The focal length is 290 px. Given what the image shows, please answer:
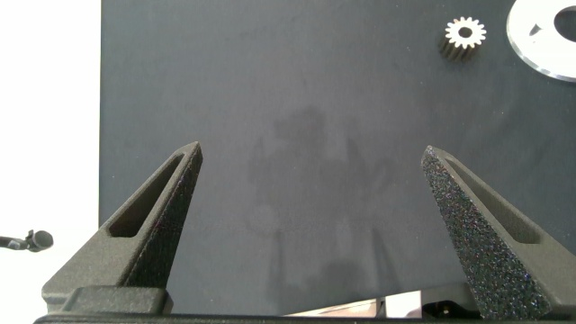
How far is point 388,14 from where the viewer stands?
1.222 feet

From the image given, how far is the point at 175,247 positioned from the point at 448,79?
1.155ft

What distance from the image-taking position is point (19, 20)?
0.468 m

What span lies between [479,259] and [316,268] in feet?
0.764

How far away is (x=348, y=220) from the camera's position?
1.023 ft

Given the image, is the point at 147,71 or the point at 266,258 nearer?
the point at 266,258

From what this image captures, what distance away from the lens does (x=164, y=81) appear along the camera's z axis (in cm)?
39.4

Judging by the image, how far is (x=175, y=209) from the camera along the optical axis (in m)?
0.094

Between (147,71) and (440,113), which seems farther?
(147,71)

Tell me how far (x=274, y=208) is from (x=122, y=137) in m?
0.223

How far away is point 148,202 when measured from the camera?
3.54 inches

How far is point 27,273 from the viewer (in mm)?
346

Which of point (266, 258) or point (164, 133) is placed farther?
point (164, 133)

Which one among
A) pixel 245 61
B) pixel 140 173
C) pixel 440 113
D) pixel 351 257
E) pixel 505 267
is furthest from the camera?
pixel 245 61

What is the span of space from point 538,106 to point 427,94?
0.115m

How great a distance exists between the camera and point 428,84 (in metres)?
0.340

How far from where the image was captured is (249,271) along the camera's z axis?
0.311m

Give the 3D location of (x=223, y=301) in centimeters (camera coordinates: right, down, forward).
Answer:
(-6.8, 14.7, 30.7)

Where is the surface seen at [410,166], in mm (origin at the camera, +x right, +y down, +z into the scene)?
(134, 6, 317)

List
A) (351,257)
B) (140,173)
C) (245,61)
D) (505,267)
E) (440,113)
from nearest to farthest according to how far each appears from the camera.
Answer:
(505,267), (351,257), (440,113), (140,173), (245,61)

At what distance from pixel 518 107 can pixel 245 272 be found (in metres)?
0.348

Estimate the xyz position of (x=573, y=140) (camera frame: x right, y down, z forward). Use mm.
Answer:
(297, -22, 301)

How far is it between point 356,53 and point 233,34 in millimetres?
169
